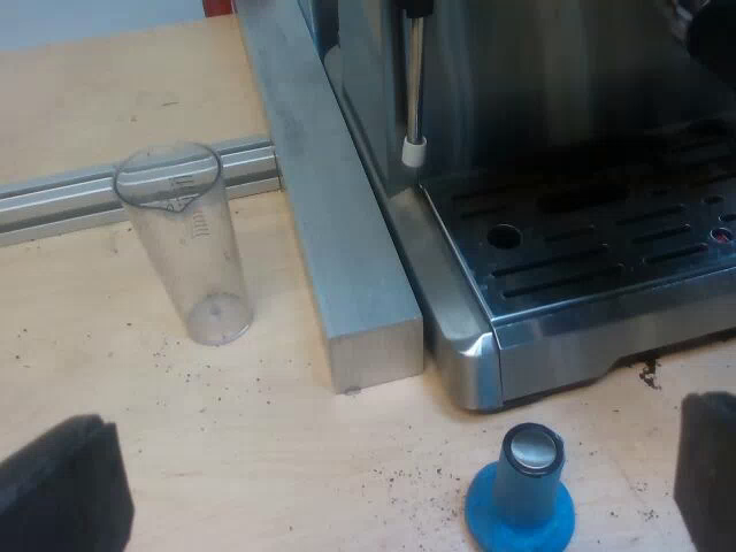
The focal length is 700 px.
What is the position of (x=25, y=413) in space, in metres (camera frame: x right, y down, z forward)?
(-0.195, 0.067, 0.391)

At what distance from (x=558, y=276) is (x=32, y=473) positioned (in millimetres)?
306

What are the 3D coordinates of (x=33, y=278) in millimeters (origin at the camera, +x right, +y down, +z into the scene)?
(-225, -10, 462)

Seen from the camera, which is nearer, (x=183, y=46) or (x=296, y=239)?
(x=296, y=239)

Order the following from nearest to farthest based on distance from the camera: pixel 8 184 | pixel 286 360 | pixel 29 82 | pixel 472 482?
pixel 472 482 → pixel 286 360 → pixel 8 184 → pixel 29 82

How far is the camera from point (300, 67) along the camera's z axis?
528 mm

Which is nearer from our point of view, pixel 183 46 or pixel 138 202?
pixel 138 202

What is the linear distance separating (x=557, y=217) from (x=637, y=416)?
11.6cm

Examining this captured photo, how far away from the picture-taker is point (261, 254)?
0.47 metres

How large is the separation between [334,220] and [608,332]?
0.17 metres

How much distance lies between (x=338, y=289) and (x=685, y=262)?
0.599 ft

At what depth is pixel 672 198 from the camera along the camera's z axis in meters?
0.40

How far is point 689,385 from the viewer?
0.38m

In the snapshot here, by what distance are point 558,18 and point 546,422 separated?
21.1cm

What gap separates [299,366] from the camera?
1.325 ft

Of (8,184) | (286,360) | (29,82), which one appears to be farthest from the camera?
(29,82)

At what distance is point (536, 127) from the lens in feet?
1.35

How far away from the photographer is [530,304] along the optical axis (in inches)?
13.85

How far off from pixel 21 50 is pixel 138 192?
1.336 ft

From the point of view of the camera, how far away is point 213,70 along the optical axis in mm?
622

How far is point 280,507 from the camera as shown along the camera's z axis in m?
0.35

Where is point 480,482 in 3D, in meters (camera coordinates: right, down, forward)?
(0.049, 0.090, 0.335)

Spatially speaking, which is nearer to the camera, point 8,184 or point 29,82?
point 8,184
